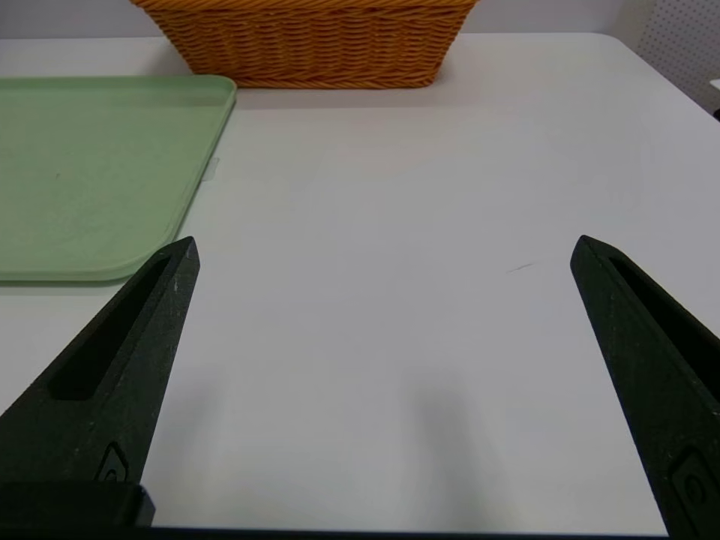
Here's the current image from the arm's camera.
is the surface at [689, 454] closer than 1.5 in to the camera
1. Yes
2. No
2.
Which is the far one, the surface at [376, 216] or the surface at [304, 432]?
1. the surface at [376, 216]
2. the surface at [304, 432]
1.
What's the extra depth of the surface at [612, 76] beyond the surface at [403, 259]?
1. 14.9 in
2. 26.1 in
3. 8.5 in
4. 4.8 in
3.
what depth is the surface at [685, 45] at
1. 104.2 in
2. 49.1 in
2.
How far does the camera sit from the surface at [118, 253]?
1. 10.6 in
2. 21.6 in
1.
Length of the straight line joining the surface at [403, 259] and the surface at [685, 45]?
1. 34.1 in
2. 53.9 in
2.
